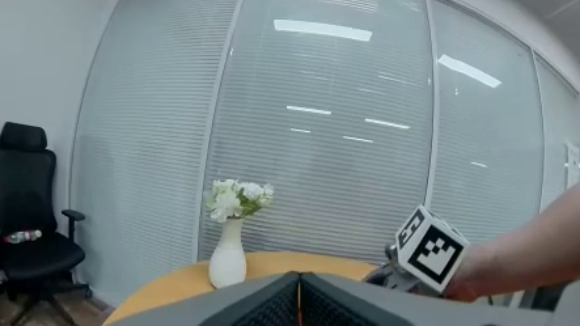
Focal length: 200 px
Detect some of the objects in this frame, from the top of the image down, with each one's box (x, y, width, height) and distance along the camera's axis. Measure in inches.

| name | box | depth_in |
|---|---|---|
| white flower bouquet | [206, 179, 68, 44] | 17.8 |
| white vase | [209, 219, 37, 69] | 18.8 |

